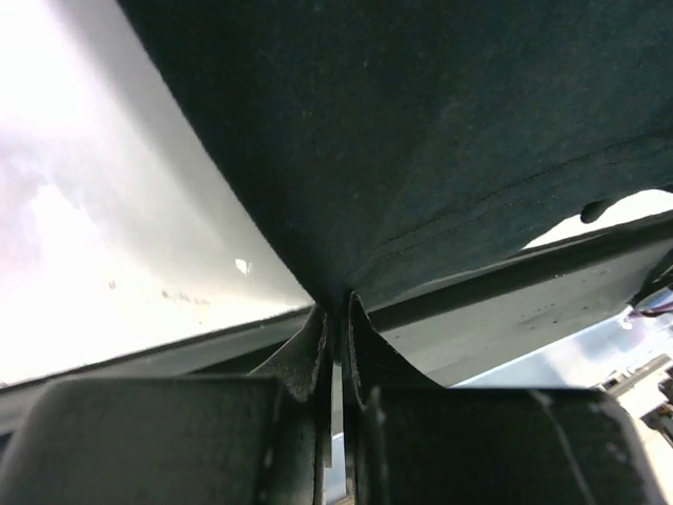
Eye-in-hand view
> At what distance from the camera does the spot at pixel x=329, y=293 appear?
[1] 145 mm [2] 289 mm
1
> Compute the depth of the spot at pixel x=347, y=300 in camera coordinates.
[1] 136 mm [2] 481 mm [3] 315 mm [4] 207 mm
1
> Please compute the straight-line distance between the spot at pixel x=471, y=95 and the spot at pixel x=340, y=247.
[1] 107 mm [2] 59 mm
2
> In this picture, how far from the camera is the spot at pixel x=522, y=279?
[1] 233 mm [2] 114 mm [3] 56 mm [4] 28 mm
1
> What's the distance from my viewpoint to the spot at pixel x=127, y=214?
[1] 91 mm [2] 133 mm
1
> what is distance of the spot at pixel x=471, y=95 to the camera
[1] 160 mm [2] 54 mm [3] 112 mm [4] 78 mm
3
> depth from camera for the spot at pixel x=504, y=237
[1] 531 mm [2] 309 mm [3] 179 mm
3
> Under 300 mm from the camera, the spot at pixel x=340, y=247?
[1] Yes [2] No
1
